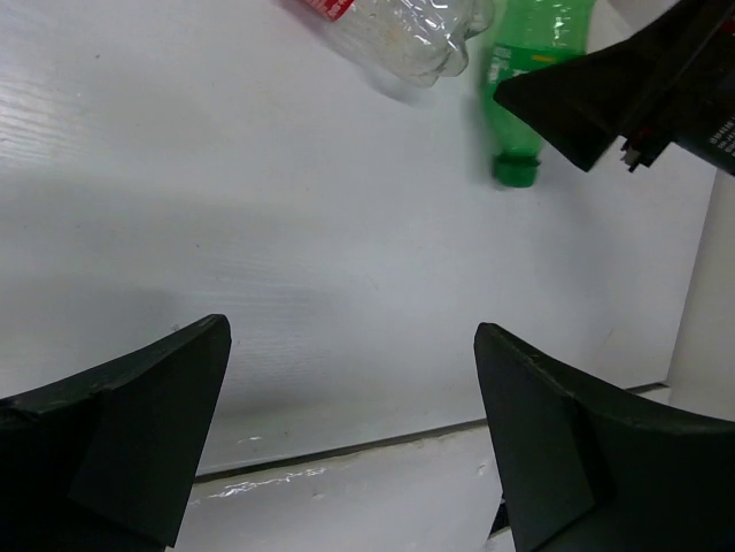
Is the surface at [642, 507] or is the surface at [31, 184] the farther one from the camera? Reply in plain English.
The surface at [31, 184] is further away.
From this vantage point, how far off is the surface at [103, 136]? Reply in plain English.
About 19.1 cm from the camera.
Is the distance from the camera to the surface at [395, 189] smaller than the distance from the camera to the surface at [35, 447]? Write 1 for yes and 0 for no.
0
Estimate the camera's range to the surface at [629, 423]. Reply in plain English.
It's roughly 6.7 cm from the lens.
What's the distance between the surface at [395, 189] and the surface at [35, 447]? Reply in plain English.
Just about 25.2 cm.
